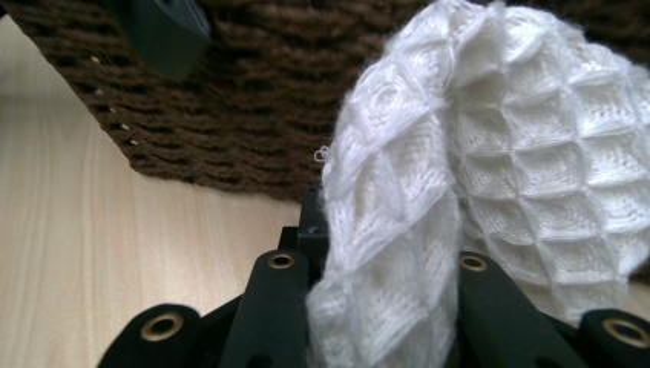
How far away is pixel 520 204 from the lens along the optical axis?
0.086m

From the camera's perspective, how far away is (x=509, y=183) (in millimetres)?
86

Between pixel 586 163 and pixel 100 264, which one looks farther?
pixel 100 264

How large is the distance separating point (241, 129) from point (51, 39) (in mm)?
79

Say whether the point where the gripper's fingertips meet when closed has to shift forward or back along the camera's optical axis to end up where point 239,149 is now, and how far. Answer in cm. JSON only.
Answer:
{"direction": "forward", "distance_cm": 2.9}

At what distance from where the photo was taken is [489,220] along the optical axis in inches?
3.64

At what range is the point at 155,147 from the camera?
164 millimetres

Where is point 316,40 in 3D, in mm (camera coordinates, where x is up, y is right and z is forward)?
(39, -2, 91)

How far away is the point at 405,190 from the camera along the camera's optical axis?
0.193 feet

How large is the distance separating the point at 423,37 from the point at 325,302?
5.4cm

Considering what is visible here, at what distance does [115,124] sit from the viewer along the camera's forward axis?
165mm

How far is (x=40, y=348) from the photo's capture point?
0.141m

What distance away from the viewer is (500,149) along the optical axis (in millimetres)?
84

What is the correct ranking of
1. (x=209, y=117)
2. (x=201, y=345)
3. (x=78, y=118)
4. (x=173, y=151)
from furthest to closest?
(x=78, y=118), (x=173, y=151), (x=209, y=117), (x=201, y=345)

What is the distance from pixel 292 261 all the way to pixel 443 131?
0.045 metres

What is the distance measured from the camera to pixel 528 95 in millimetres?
75

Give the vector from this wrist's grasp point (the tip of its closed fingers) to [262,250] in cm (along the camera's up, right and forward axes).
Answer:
(-2.6, -3.9, 5.1)

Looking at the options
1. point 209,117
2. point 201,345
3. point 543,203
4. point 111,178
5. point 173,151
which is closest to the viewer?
point 201,345

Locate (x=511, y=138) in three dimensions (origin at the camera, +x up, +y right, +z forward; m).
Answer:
(0.011, 0.046, 0.082)

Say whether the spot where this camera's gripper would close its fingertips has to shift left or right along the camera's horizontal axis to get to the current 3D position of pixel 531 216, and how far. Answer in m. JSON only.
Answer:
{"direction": "right", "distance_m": 0.045}

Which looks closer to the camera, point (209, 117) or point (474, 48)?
point (474, 48)

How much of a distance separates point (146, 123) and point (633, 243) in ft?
0.564

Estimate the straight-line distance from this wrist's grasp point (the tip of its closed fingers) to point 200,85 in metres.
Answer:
0.067

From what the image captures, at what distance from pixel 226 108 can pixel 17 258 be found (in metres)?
0.142

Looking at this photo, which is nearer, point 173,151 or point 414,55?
point 414,55

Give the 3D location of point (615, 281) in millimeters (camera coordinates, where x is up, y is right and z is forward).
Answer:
(-24, 71, 81)

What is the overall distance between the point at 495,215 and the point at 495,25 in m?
0.049
